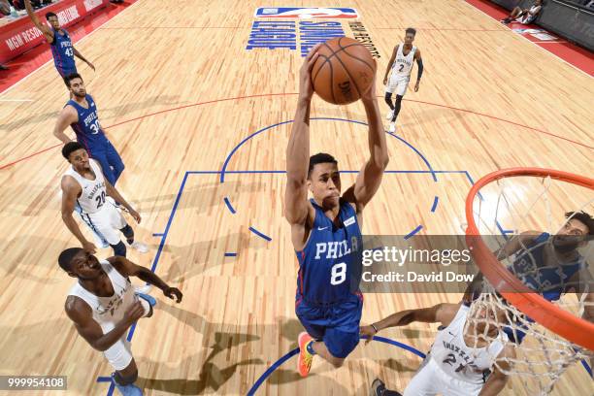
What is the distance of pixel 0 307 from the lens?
12.7ft

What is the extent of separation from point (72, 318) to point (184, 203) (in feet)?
9.55

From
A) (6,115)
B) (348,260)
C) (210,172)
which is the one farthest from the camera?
(6,115)

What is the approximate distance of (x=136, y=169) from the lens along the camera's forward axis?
5.88m

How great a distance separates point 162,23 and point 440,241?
1318cm

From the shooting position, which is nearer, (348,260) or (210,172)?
(348,260)

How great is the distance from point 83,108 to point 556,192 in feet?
22.8

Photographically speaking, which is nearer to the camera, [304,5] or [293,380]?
[293,380]

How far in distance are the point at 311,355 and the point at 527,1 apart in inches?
640

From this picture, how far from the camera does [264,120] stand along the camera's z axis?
23.9 feet

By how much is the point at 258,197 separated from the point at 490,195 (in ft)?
11.7

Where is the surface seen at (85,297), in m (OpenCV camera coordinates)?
(-1.54, 0.72, 2.49)

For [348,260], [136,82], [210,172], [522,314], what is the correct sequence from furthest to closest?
[136,82] → [210,172] → [348,260] → [522,314]

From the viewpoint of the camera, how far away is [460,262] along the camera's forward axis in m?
4.43

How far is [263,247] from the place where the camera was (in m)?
4.53

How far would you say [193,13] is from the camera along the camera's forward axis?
1443 cm

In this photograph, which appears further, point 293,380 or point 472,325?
point 293,380

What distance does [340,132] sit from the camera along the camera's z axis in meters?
6.90

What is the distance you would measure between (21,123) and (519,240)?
9.09 meters

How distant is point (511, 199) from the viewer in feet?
17.2

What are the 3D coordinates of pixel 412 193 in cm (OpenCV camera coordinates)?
(182, -7, 543)

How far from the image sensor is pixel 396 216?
500 cm

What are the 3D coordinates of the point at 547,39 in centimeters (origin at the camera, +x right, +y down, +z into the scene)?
(874, -553, 1193)
